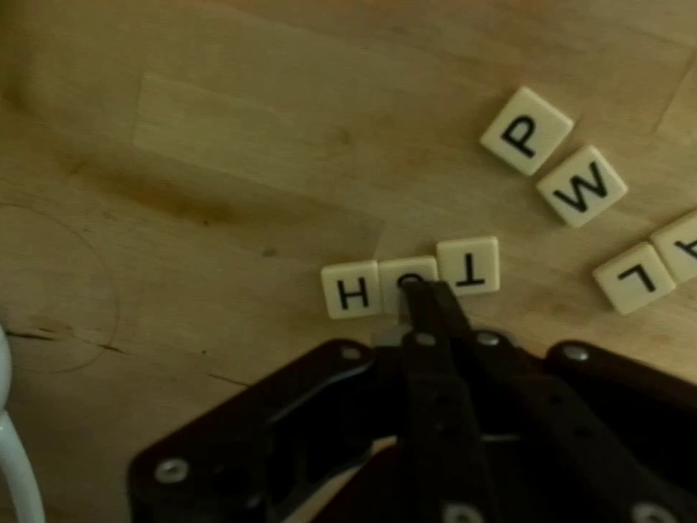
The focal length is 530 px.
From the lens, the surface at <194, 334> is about 19.0cm away.
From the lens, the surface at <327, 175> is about 16.4cm away.
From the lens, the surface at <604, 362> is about 11.8cm away.
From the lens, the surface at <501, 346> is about 12.6cm away.
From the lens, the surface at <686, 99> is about 15.1cm away.
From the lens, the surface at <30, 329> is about 19.3cm away.
